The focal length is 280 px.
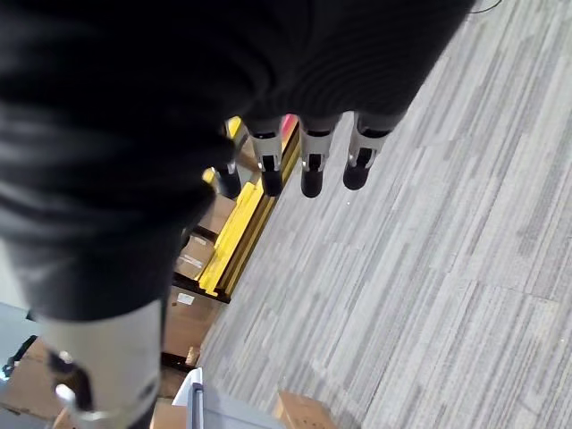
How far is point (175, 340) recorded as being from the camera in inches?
81.16

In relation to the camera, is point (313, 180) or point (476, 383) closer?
point (313, 180)

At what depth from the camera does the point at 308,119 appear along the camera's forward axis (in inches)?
5.41

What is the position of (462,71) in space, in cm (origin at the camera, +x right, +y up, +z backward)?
(69.0, 56.6, -103.3)

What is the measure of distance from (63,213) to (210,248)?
196.6 centimetres

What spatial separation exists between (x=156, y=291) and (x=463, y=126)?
1.114 metres

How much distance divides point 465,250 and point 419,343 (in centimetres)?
26.9

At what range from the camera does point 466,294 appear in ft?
2.241

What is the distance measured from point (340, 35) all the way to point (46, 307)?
108mm

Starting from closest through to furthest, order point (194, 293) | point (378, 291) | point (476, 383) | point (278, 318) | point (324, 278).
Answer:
1. point (476, 383)
2. point (378, 291)
3. point (324, 278)
4. point (278, 318)
5. point (194, 293)

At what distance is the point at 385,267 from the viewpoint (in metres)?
0.943

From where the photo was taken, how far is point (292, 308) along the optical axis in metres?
1.315

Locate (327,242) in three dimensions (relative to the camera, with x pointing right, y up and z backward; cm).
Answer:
(25.0, -7.3, -130.1)

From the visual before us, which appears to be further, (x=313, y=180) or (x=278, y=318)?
(x=278, y=318)

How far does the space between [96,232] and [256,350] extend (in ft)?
4.955

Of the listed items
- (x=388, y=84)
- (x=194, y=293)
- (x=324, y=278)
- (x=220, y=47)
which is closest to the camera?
(x=220, y=47)

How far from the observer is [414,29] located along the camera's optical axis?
0.255 feet

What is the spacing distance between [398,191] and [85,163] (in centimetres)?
111.2

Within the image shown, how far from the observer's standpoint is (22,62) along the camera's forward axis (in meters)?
0.056

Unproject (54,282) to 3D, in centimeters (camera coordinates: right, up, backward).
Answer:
(-5.6, -1.4, -7.2)

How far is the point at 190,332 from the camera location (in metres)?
2.091

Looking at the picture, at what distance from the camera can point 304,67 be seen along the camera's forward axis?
86mm

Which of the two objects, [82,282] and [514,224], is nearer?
[82,282]
